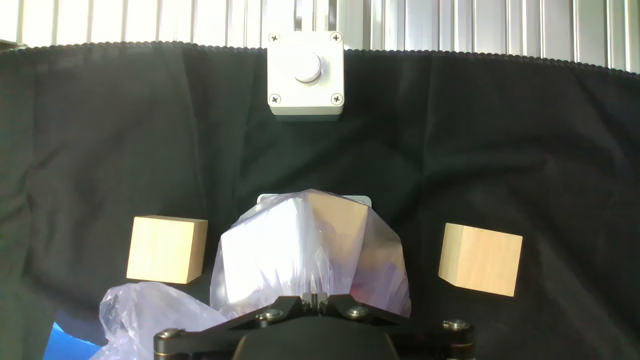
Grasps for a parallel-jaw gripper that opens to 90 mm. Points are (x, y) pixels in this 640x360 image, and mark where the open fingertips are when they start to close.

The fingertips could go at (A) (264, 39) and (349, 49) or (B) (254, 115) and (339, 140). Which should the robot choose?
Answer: A

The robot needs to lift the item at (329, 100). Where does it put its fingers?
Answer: [[261, 74], [352, 74]]

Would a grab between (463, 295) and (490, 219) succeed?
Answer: Yes

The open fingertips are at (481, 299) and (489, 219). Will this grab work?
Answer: Yes

